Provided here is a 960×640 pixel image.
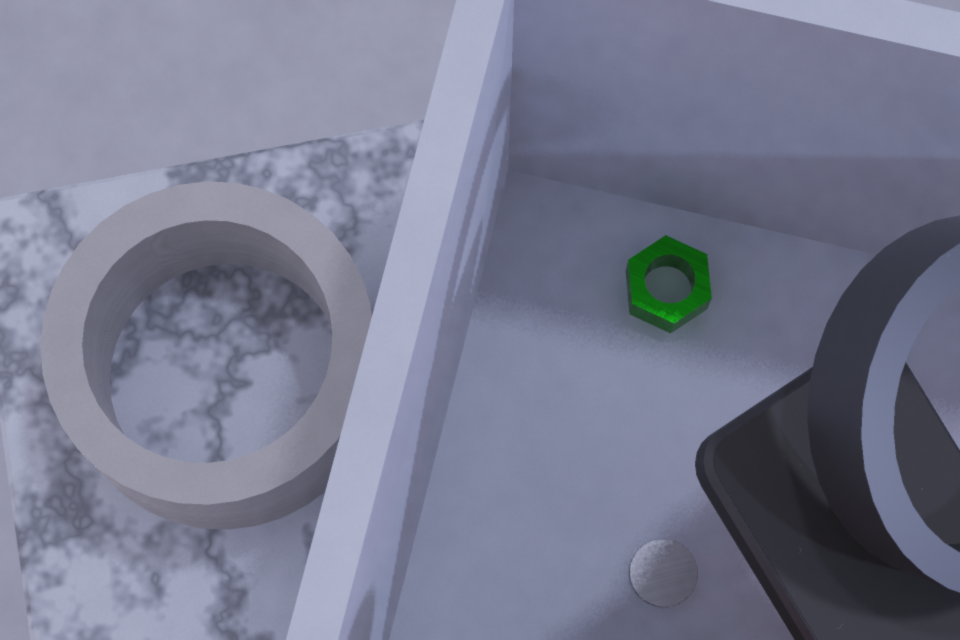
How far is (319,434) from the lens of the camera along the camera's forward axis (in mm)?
619

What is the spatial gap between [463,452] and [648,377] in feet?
0.213

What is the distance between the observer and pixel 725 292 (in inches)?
26.62

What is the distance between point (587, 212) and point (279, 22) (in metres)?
0.938

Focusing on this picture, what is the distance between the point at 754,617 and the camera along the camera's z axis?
649 millimetres

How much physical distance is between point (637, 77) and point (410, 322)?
4.85 inches

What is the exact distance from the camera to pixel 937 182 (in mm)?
604

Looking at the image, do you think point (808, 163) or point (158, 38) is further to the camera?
point (158, 38)

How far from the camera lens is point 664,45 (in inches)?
21.91

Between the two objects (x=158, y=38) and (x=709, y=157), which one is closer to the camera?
(x=709, y=157)

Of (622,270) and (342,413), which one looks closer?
(342,413)

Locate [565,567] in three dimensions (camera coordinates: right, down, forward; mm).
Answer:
(27, 78, 653)

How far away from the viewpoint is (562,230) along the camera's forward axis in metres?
0.682

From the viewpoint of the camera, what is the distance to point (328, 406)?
62.1 centimetres

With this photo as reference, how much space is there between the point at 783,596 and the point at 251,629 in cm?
20.4

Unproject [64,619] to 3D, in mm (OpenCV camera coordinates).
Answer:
(-131, 95, 653)

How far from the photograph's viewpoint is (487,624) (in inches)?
25.54
